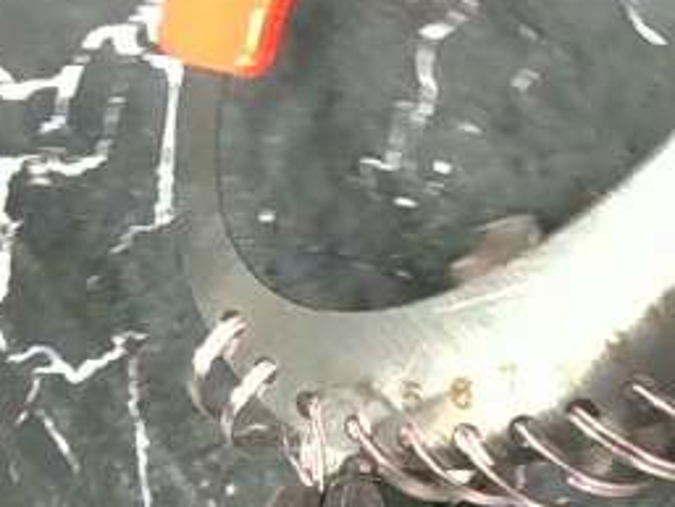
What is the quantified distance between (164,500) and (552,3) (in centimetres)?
13.4

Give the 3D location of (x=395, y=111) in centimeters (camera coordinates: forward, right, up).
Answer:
(17.1, 0.9, 2.0)

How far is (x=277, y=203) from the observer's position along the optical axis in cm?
19.1

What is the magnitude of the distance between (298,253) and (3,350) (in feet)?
0.322

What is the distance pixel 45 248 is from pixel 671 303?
0.148 meters

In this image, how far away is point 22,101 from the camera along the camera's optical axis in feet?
0.749

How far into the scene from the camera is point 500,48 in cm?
15.7

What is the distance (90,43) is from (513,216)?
9.0cm

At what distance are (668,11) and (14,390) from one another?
175 millimetres

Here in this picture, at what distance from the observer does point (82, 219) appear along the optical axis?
226mm

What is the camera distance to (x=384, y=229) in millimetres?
178

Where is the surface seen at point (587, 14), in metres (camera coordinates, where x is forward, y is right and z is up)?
(0.148, 0.032, 0.030)

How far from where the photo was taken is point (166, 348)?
220 mm

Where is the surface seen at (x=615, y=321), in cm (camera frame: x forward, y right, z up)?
(12.8, 3.2, -0.8)

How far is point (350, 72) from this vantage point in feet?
0.572

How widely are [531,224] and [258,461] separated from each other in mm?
79

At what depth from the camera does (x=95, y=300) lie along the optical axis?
0.231 m

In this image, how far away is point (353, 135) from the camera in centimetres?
17.7
